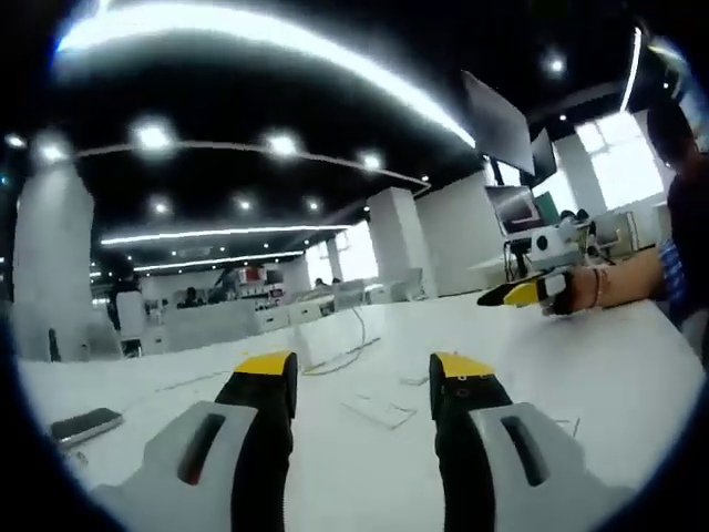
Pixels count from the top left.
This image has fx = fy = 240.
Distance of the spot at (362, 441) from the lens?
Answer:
17.3 centimeters
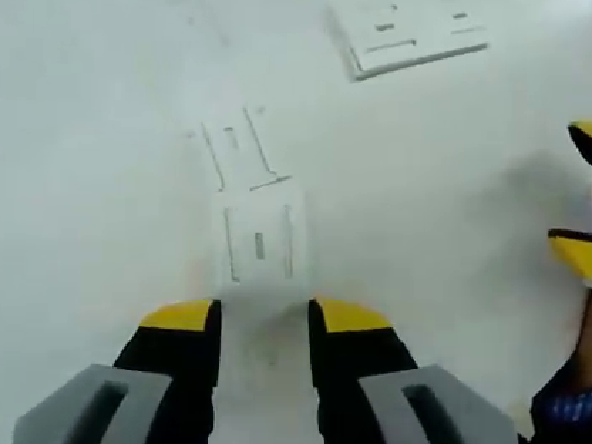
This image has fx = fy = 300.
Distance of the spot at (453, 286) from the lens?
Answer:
15.9 centimeters
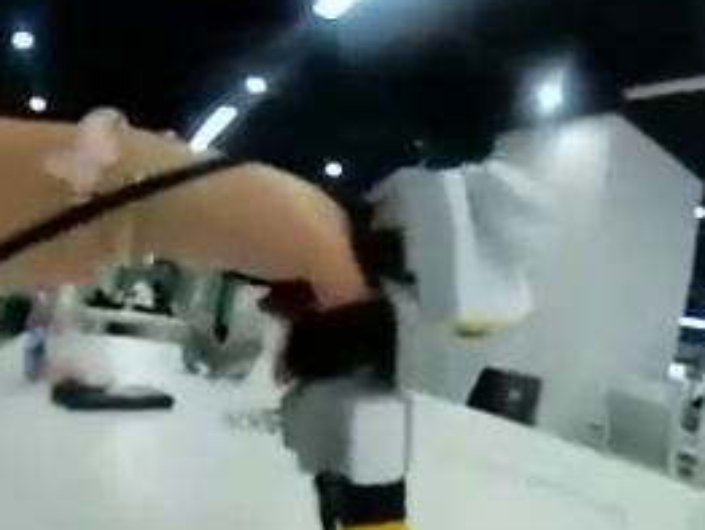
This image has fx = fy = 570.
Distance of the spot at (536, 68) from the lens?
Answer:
308.0 centimeters
